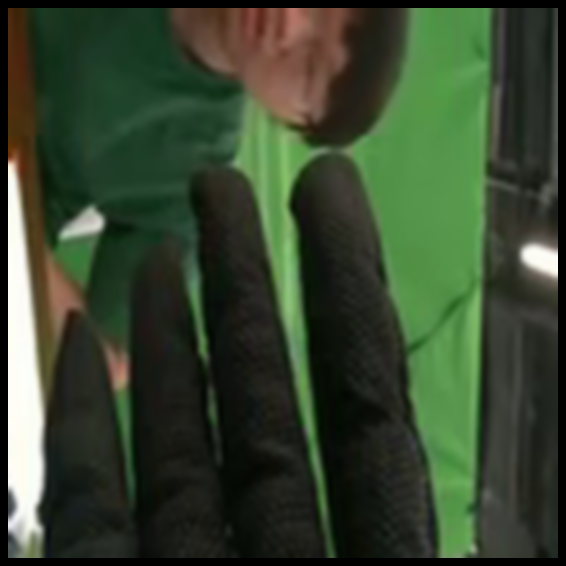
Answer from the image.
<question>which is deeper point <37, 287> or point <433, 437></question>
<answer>point <433, 437></answer>
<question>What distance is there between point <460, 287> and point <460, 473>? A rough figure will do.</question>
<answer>approximately 1 ft</answer>
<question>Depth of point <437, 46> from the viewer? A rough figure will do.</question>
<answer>approximately 5 ft</answer>
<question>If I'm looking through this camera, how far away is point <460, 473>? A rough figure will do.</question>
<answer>approximately 6 ft</answer>
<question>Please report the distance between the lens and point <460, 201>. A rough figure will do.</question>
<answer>approximately 5 ft</answer>
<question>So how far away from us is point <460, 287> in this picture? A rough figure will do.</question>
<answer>approximately 5 ft</answer>
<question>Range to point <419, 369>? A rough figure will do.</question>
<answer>approximately 5 ft</answer>
